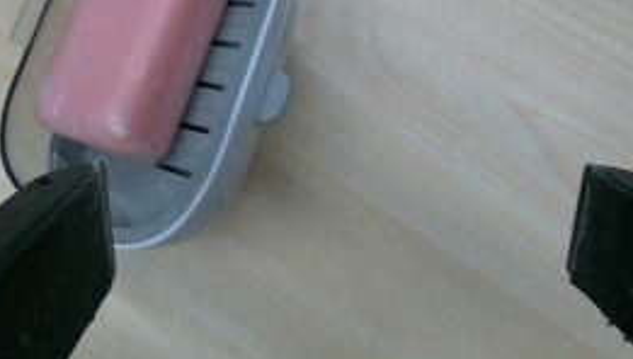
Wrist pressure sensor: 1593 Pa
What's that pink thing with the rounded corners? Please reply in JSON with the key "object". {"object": "bar of soap"}
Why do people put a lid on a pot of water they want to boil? To trap heat so it boils faster
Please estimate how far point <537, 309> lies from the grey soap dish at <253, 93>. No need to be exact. Roughly 15 centimeters in a straight line.
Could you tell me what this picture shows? A pink bar of soap sits in a grey slotted soap dish on a light wood-grain surface, with the gripper's dark fingers at the left and right edges.
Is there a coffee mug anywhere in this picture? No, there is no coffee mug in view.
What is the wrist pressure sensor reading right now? The wrist pressure sensor reads 1593 Pa.
